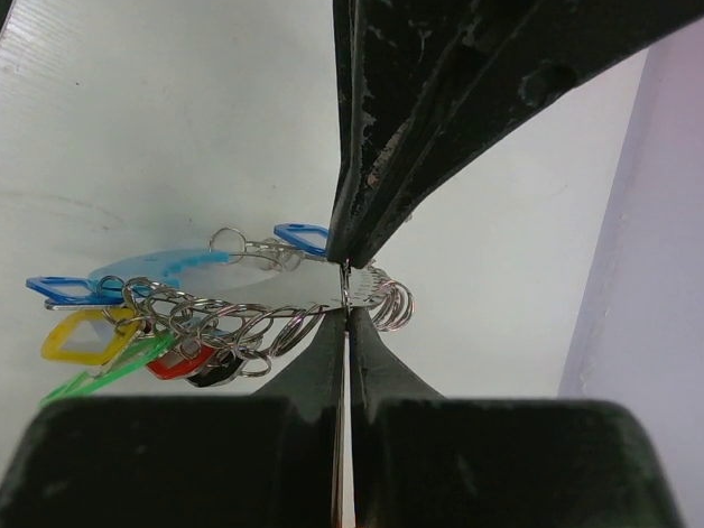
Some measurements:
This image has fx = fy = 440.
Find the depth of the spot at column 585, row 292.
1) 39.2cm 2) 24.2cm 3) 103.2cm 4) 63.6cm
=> 4) 63.6cm
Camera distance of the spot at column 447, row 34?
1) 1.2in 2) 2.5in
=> 2) 2.5in
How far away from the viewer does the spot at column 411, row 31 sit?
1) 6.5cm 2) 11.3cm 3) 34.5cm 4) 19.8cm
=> 1) 6.5cm
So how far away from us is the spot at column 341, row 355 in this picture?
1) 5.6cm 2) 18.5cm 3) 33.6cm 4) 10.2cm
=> 4) 10.2cm
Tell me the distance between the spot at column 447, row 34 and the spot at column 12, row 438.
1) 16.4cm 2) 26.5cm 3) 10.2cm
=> 2) 26.5cm
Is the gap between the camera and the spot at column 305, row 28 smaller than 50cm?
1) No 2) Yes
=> 2) Yes
